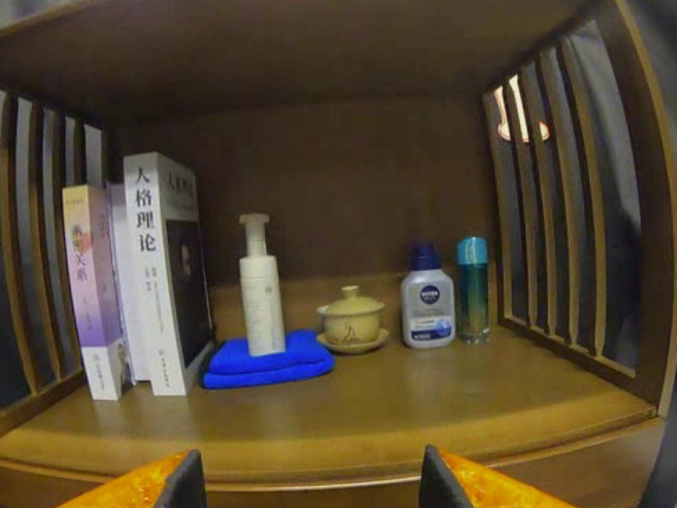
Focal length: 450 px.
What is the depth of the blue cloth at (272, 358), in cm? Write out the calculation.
True size ≈ 12.2 cm
Endpoints: (209, 367), (327, 351)
Apparent size = √((327 - 209)² + (367 - 351)²) = 119 px
Distance = focal length · true size / apparent size = 450 · 12.2 / 119 = 46.1 cm
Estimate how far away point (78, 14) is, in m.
0.249
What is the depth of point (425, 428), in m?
0.316
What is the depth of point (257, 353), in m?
0.493
